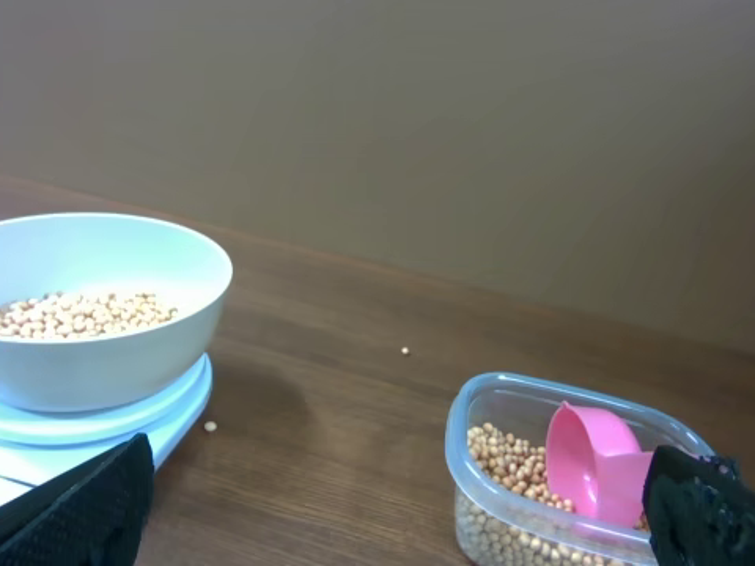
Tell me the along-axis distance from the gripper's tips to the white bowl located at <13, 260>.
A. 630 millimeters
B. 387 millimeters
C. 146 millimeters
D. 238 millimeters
D
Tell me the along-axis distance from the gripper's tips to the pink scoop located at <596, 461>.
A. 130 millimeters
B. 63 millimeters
A
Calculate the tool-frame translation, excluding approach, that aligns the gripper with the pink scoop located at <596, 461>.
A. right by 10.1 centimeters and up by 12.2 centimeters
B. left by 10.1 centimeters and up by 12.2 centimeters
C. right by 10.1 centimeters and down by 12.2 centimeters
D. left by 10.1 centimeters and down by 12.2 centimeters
C
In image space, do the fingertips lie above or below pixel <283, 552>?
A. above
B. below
A
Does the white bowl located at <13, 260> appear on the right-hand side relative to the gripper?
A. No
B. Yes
A
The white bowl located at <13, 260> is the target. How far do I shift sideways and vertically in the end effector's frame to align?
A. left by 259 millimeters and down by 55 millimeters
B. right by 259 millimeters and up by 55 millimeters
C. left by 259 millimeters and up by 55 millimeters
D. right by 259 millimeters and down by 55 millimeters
A
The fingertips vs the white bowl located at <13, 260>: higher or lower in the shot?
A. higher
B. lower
B
